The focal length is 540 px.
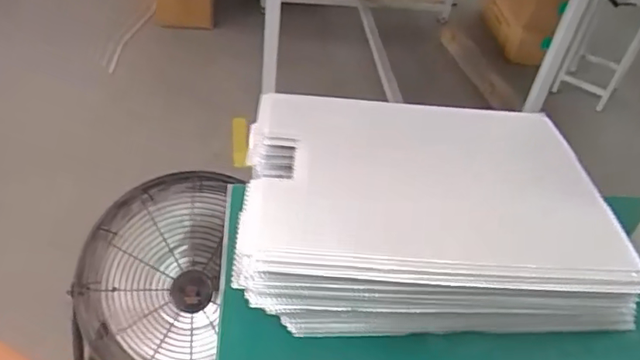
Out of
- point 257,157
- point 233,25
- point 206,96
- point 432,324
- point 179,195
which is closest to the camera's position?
point 432,324

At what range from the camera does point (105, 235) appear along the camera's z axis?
104.3 centimetres

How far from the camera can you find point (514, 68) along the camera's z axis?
2.182 m

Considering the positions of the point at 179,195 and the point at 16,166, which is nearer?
the point at 179,195

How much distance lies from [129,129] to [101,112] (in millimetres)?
123

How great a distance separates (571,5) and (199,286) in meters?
1.434

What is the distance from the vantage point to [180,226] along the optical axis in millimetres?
1046

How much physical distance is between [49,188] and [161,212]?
1115mm

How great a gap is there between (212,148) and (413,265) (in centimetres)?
154.8

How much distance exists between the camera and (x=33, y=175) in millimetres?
1927

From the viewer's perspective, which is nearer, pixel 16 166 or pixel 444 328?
pixel 444 328

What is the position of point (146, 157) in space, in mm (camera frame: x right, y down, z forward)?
(-627, -82, 1934)

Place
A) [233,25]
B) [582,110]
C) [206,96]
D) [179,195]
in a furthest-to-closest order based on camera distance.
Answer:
[233,25] > [582,110] > [206,96] > [179,195]

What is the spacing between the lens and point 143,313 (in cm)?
101.7

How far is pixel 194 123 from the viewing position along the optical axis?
191.8 cm

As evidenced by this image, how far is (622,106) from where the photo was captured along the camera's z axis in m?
2.115

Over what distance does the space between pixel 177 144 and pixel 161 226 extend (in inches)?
36.77

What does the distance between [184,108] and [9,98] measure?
62.0cm

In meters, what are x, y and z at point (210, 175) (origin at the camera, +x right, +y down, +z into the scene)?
(-0.219, -0.008, 1.070)

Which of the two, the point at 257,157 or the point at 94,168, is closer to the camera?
the point at 257,157

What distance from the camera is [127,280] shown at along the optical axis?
101.6cm

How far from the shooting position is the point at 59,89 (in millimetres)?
1923

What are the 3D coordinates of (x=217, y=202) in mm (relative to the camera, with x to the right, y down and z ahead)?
(-201, 45, 1049)
